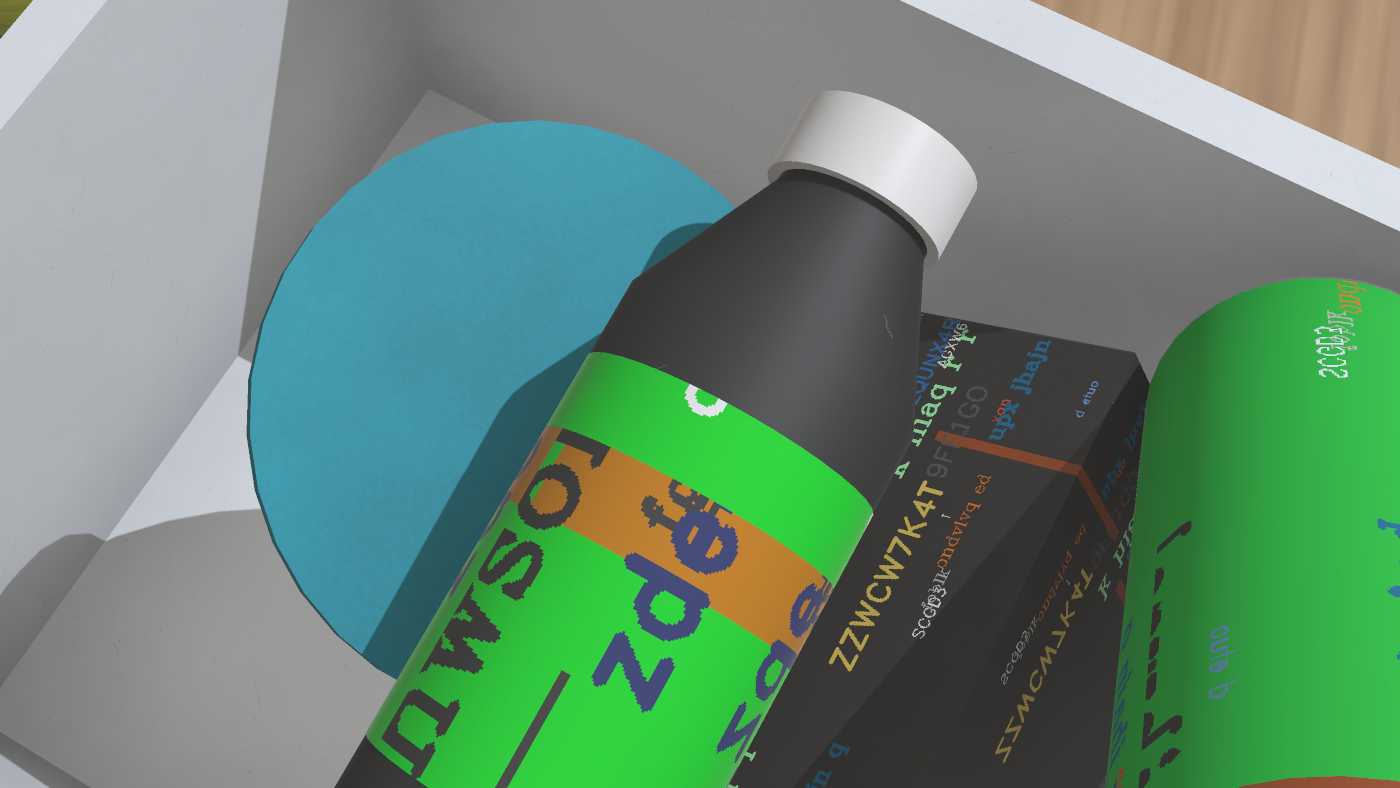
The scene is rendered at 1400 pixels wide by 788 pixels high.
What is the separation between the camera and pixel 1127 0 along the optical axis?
394mm

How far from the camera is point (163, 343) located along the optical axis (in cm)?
31.9

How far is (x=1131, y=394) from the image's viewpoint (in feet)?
0.84

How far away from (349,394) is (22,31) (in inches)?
3.26

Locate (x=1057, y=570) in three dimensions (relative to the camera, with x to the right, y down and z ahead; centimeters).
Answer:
(5.9, 2.9, 24.9)

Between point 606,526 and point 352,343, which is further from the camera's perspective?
point 352,343

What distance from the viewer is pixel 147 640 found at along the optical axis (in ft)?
1.08

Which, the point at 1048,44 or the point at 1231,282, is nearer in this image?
the point at 1048,44

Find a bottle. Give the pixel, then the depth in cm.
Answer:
(691, 486), 20.1 cm

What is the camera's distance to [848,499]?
21.1 centimetres

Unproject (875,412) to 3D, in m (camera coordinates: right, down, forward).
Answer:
(0.025, 0.003, 0.211)

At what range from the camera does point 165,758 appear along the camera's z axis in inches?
12.61

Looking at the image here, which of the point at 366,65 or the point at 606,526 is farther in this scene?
the point at 366,65

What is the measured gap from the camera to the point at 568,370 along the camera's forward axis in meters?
0.25

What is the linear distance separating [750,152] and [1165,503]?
0.464 ft

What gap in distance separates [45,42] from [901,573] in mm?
166

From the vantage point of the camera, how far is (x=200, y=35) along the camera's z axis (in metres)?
0.28

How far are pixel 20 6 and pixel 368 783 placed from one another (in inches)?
9.24
